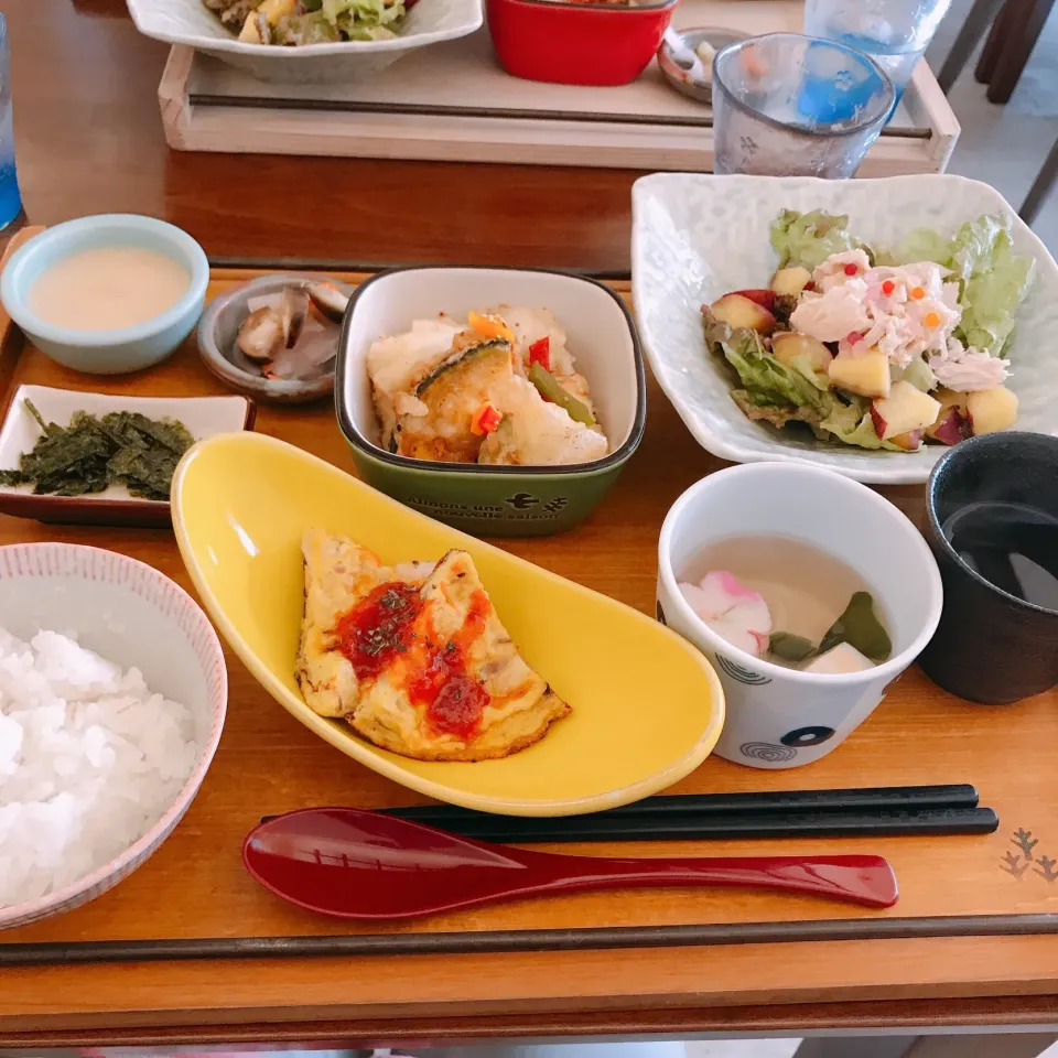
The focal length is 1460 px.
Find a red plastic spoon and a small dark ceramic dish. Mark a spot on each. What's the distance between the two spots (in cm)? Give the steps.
Red plastic spoon: pixel (489, 874), depth ≈ 42.3 cm
Small dark ceramic dish: pixel (481, 482), depth ≈ 47.8 cm
Offset in the image plane ≈ 11.5 cm
Depth offset = 47.8 - 42.3 = 5.5 cm
Straight-line distance = √(offset in the image plane² + depth offset²) = √(11.5² + 5.5²) = 12.7 cm
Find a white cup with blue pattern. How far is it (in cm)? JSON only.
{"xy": [835, 530], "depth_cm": 47.5}
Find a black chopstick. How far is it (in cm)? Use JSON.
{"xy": [736, 817], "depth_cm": 44.3}
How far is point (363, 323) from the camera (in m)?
0.522
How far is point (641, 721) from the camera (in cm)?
43.9
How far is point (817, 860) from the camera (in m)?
0.433
